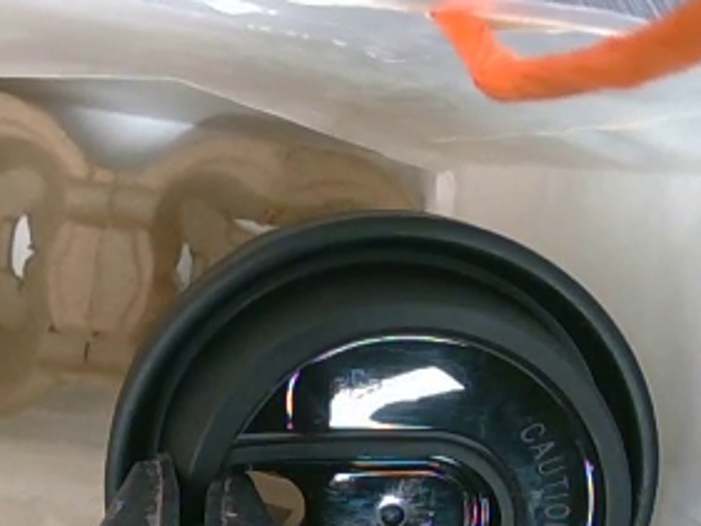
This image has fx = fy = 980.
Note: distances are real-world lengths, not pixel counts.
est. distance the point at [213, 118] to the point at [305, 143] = 3 cm
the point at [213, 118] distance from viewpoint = 35 cm
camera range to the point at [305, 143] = 35 cm
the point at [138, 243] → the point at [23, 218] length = 4 cm
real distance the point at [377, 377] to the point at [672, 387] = 6 cm
